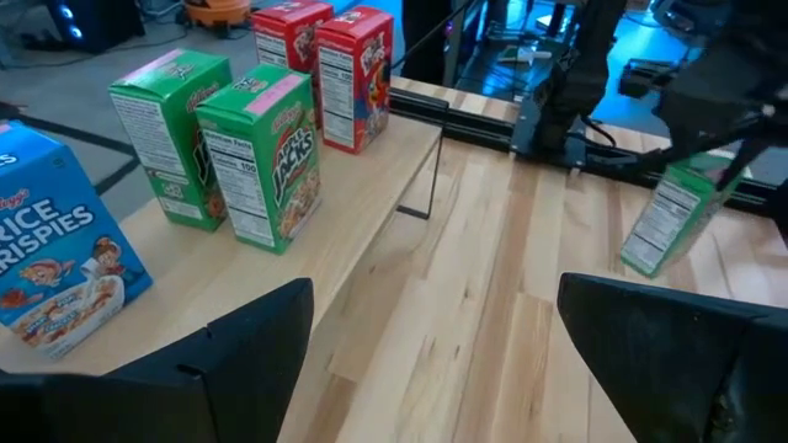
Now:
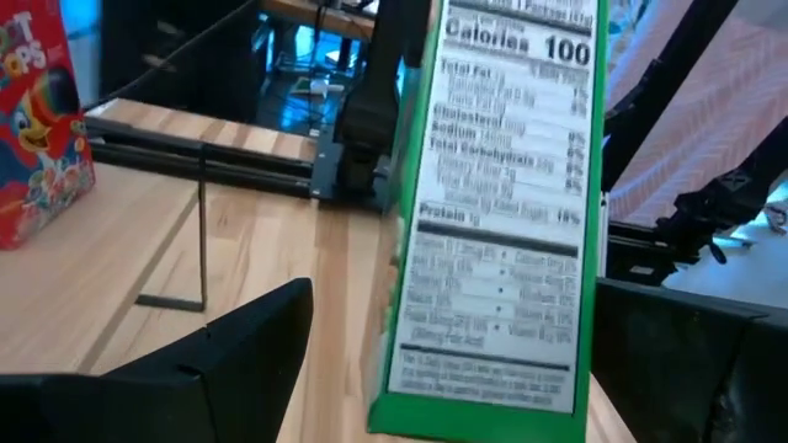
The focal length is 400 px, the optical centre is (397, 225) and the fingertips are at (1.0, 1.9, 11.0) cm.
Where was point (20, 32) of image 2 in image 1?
[379, 42]
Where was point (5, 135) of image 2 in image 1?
[364, 94]
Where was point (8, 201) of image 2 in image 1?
[360, 129]
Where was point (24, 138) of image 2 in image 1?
[370, 96]
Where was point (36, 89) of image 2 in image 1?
[378, 70]
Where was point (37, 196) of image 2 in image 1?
[368, 128]
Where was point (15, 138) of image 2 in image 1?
[367, 96]
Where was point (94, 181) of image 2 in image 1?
[387, 123]
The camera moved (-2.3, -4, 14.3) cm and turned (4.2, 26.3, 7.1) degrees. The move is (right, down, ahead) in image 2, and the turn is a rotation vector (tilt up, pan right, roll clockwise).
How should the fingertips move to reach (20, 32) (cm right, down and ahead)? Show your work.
In image 1: (379, 42)
Lens distortion: small
Without the rotation = (379, 42) rotated by (-4.2, -26.3, -7.1) degrees = (156, 68)
Shift in x = 156 - 20 = 136 px
Pixels from centre = 156 - 397 = -241 px
Depth = (focal length * move right - pixels from centre * move ahead) / shift = (400 * (-2.3) - (-241) * 14.3) / 136 = (-920 - (-3446.3)) / 136 = 2526.3 / 136 = 18.6 cm
Right of the camera ~ -17.7 cm
Down from the camera ~ -9.1 cm
Offset = (right, down, depth) - fingertips = (-17.7, -9.1, 18.6) - (1.0, 1.9, 11.0) = (-18.7, -11.0, 7.6) cm
If I closed now, would that point be between the fingertips? no
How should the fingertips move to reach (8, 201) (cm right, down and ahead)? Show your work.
In image 1: (360, 129)
Lens distortion: small
Without the rotation = (360, 129) rotated by (-4.2, -26.3, -7.1) degrees = (141, 165)
Shift in x = 141 - 8 = 133 px
Pixels from centre = 141 - 397 = -256 px
Depth = (focal length * move right - pixels from centre * move ahead) / shift = (400 * (-2.3) - (-256) * 14.3) / 133 = (-920 - (-3660.8)) / 133 = 2740.8 / 133 = 20.6 cm
Right of the camera ~ -20.4 cm
Down from the camera ~ -1.3 cm
Offset = (right, down, depth) - fingertips = (-20.4, -1.3, 20.6) - (1.0, 1.9, 11.0) = (-21.4, -3.2, 9.6) cm
If I closed now, would that point be between the fingertips? no
